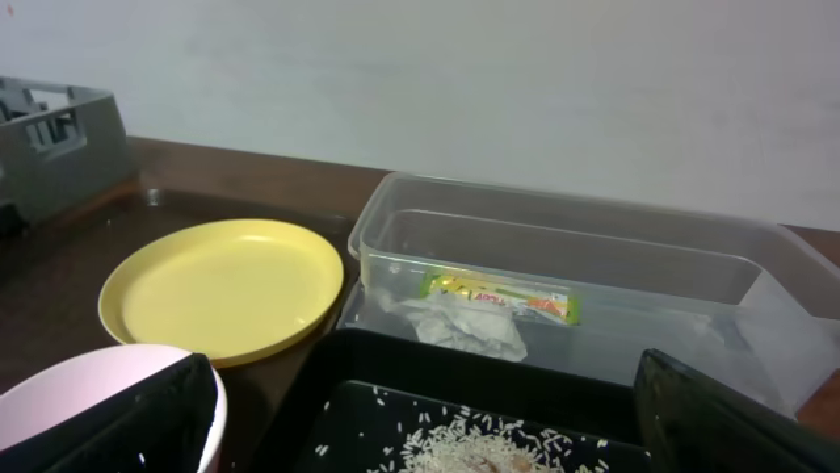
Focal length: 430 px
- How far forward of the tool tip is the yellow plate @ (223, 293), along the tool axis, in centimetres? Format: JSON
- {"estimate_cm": 23.4}
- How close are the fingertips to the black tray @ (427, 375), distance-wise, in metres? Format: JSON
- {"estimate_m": 0.198}
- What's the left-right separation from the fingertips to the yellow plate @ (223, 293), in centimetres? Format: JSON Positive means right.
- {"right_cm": -16.5}
